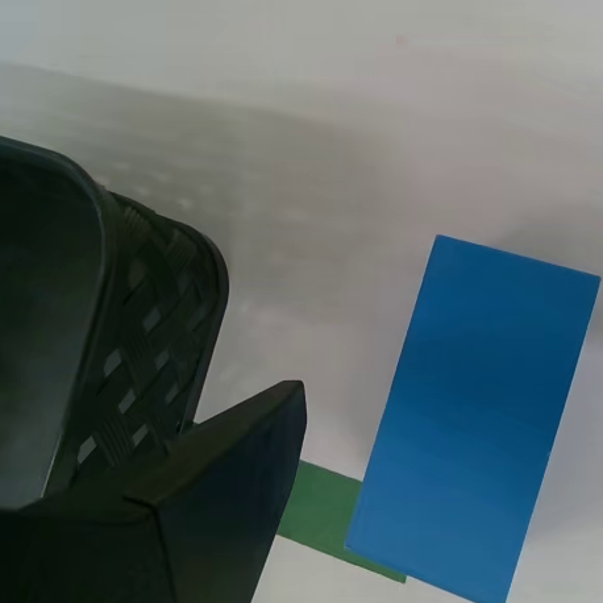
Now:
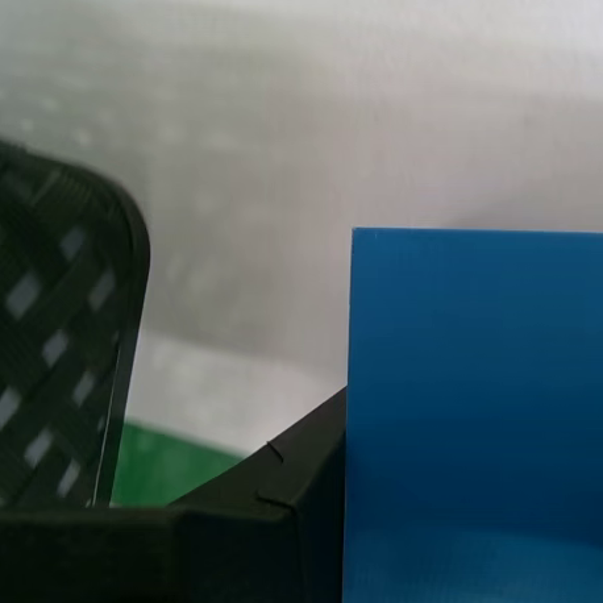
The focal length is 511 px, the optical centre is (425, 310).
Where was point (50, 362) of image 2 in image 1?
[158, 368]
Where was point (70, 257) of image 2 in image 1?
[181, 293]
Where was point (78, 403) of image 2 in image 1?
[169, 403]
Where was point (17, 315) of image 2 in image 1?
[147, 330]
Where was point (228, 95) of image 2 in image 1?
[301, 180]
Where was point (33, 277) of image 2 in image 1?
[160, 306]
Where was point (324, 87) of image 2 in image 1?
[373, 180]
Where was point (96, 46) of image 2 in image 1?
[204, 138]
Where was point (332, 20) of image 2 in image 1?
[383, 133]
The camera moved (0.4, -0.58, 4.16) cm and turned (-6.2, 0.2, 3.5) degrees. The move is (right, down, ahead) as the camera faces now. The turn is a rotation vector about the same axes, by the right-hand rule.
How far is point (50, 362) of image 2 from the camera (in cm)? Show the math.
Same point in image 1: (158, 368)
Lens distortion: small
Corrected for the turn = (158, 368) rotated by (6.2, -0.2, -3.5) degrees = (160, 329)
Parallax in x = 160 − 50 = 110 px
Pixels from centre = 160 − 425 = -265 px
Depth = (focal length × move right − pixels from centre × move ahead) ÷ parallax = (511 × 0.4 − (-265) × 4.16) ÷ 110 = (204.4 − (-1102.4)) ÷ 110 = 1306.8 ÷ 110 = 11.9 cm
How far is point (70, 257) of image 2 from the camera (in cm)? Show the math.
Same point in image 1: (181, 293)
Lens distortion: small
Corrected for the turn = (181, 293) rotated by (6.2, -0.2, -3.5) degrees = (175, 252)
Parallax in x = 175 − 70 = 105 px
Pixels from centre = 175 − 425 = -250 px
Depth = (focal length × move right − pixels from centre × move ahead) ÷ parallax = (511 × 0.4 − (-250) × 4.16) ÷ 105 = (204.4 − (-1040)) ÷ 105 = 1244.4 ÷ 105 = 11.9 cm
